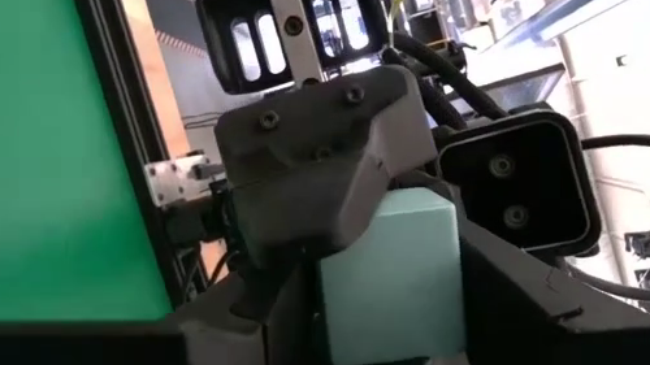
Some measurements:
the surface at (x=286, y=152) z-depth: 5 inches
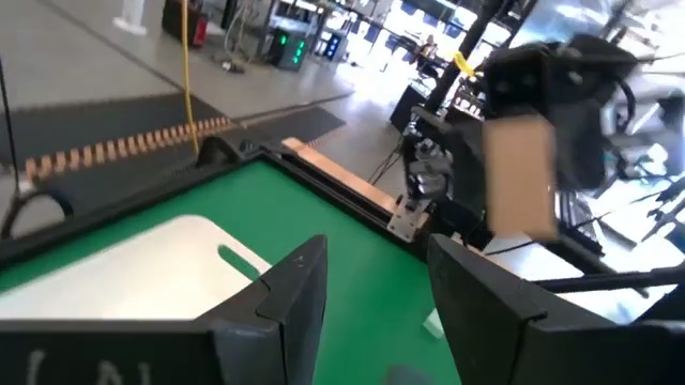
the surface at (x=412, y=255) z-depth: 25 inches
